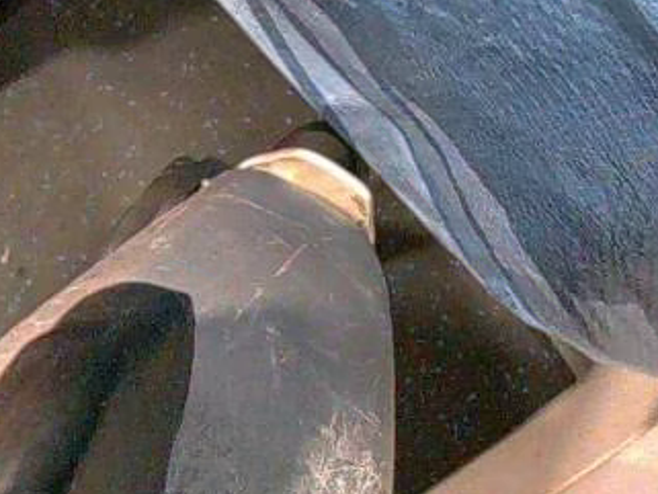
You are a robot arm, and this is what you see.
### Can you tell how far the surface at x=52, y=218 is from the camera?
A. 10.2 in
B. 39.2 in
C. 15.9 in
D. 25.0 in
D. 25.0 in

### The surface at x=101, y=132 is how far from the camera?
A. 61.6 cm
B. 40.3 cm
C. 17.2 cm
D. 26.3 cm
A. 61.6 cm

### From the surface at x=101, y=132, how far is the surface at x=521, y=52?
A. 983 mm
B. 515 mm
B. 515 mm

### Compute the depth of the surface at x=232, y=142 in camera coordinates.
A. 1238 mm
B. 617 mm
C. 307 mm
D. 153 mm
B. 617 mm

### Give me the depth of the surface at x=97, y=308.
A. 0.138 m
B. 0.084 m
B. 0.084 m

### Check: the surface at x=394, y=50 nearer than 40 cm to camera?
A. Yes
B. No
A. Yes

